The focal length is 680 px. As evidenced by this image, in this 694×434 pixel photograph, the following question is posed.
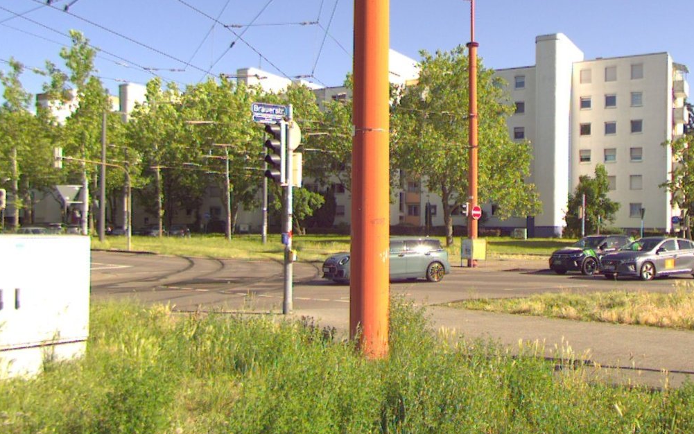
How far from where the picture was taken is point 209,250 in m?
39.6

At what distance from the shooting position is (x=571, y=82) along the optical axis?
71940 mm

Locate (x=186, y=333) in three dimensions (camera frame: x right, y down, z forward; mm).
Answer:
(-1894, 1336, 8345)

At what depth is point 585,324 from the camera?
1053 cm

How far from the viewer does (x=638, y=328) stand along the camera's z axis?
989 centimetres

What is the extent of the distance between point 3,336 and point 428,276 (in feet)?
53.0

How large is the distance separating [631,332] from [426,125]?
42.7 metres

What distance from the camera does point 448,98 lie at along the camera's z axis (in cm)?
5384

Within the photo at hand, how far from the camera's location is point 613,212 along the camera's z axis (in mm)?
69329

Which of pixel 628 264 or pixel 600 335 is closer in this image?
pixel 600 335

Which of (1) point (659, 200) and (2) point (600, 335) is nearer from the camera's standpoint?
(2) point (600, 335)

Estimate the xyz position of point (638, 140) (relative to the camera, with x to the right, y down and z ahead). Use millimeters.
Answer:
(30118, -7627, 68090)

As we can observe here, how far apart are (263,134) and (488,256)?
78.1ft

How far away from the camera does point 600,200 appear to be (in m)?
57.5

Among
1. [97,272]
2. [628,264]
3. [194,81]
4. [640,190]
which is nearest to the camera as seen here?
[628,264]

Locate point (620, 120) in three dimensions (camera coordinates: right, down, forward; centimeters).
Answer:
(2861, -975, 6910)

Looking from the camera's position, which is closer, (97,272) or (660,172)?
(97,272)

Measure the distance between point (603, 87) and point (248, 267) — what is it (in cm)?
5468

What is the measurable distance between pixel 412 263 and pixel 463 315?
1013cm

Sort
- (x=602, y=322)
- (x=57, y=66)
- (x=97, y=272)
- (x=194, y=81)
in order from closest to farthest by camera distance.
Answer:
(x=602, y=322) < (x=97, y=272) < (x=57, y=66) < (x=194, y=81)

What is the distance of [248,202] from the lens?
7640 centimetres

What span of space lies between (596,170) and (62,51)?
4316 centimetres

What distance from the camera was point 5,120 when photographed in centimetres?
5327
